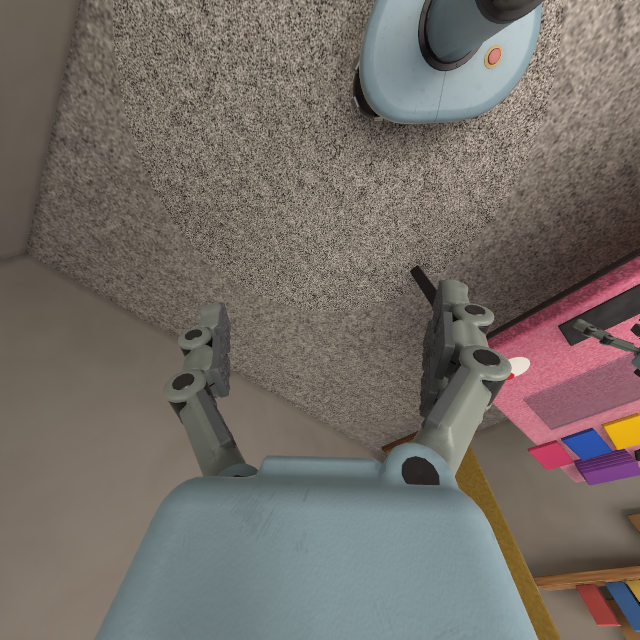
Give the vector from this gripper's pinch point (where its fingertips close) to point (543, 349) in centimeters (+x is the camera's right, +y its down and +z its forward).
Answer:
(64.6, 8.9, 56.9)

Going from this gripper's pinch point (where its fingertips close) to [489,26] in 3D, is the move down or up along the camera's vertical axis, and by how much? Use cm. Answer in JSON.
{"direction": "up", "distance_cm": 60.5}

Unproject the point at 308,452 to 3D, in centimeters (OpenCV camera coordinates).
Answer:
(-9.1, 105.2, 195.0)

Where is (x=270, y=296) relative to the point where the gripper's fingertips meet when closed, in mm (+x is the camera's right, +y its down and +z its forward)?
(-308, -141, 1364)

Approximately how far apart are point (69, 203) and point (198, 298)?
73.7 cm

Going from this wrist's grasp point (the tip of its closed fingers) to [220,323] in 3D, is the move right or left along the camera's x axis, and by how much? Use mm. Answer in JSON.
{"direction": "left", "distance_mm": 55}

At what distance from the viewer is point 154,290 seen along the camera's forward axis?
151.2cm

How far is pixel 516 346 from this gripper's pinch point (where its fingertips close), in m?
0.80

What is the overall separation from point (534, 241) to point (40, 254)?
8.865ft

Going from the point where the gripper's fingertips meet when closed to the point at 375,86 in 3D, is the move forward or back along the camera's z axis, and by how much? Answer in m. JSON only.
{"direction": "forward", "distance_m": 0.616}

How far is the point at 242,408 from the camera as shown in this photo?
5.810 feet

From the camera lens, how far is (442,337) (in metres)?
0.09

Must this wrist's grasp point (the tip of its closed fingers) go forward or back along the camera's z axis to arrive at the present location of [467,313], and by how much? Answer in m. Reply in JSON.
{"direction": "back", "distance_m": 0.044}

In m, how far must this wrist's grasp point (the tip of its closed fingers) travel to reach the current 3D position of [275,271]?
1.32

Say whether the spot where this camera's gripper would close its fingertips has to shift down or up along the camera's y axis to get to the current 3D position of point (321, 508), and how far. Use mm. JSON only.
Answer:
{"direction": "down", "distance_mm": 39}

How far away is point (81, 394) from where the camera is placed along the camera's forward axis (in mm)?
1197

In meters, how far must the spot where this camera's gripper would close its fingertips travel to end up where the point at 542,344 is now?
0.85

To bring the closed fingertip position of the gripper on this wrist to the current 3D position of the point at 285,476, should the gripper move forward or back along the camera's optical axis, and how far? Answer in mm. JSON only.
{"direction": "back", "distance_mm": 91}

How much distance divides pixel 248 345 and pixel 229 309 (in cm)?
31.2

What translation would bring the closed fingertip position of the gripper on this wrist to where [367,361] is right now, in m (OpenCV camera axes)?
(0.344, 0.308, 1.657)
